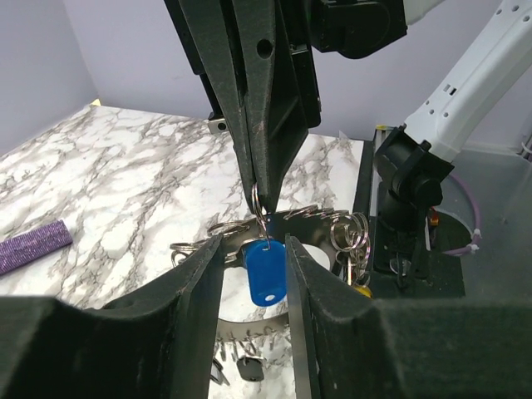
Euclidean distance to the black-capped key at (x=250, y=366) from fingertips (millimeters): 232
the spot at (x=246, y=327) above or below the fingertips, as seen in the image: below
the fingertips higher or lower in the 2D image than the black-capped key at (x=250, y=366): higher
